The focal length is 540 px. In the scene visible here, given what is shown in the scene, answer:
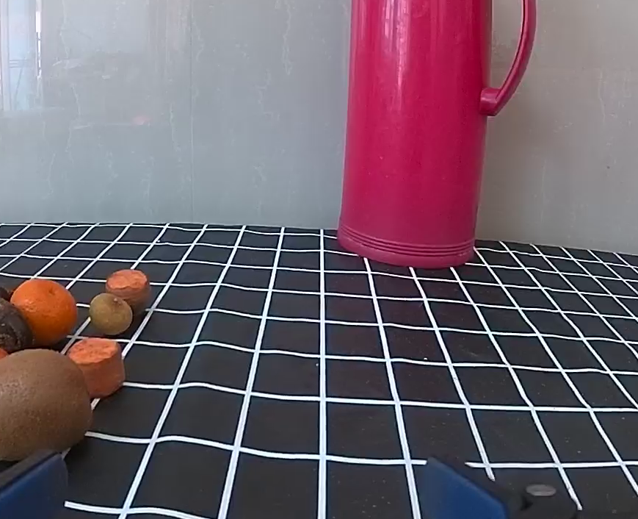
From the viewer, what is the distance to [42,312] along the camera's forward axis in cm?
28.5

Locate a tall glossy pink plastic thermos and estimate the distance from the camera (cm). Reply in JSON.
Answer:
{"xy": [417, 70], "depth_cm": 43.8}

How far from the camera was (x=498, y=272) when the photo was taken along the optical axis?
19.08 inches

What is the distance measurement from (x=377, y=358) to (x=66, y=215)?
0.428 m

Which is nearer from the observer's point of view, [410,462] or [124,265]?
[410,462]

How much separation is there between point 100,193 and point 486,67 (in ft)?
1.383

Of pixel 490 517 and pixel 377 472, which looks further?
pixel 377 472

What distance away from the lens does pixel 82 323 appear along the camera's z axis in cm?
33.5

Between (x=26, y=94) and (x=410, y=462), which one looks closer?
(x=410, y=462)

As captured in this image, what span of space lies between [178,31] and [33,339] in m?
0.377

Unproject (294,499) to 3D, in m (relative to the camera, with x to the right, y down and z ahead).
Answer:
(-0.008, 0.096, 0.205)

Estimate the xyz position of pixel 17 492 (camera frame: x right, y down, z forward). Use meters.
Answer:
(-0.058, 0.044, 0.087)

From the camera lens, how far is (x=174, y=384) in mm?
278

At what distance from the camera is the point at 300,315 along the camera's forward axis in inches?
14.68

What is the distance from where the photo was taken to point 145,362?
296mm

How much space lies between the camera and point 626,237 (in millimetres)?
598

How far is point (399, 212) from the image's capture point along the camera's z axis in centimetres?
47.3

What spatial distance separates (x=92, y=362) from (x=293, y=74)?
15.38 inches
